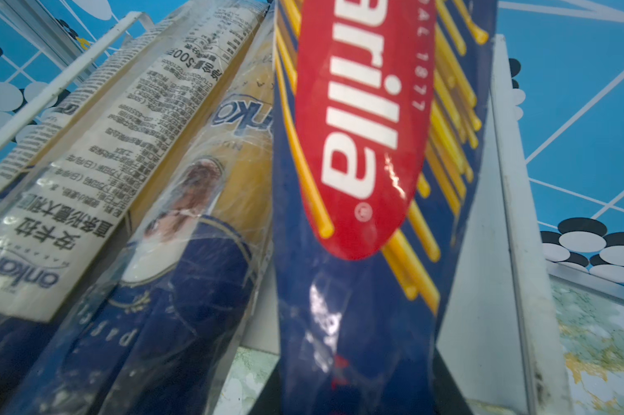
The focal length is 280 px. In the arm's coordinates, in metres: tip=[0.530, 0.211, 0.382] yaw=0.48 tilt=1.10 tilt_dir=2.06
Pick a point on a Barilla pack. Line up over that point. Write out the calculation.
Barilla pack: pixel (387, 9)
Where the gripper would land: (351, 334)
Gap right in the picture ≈ 0.010 m
Gap up in the picture ≈ 0.049 m
Picture right, in the arm's axes = (cos(yaw), sin(yaw)) = (cos(0.48), sin(0.48)) = (0.887, 0.462)
Picture up, in the arm's axes = (-sin(yaw), cos(yaw)) = (-0.462, 0.887)
Move = gap right · picture right + gap up · picture up = 0.010 · (0.887, 0.462) + 0.049 · (-0.462, 0.887) = (-0.014, 0.048) m
Target = tip + move = (0.530, 0.211) + (-0.014, 0.048) = (0.516, 0.259) m
Distance to move = √((-0.014)² + 0.048²) = 0.050 m
Lined up before the move (within 0.02 m)? 0.050 ≥ 0.02, so no
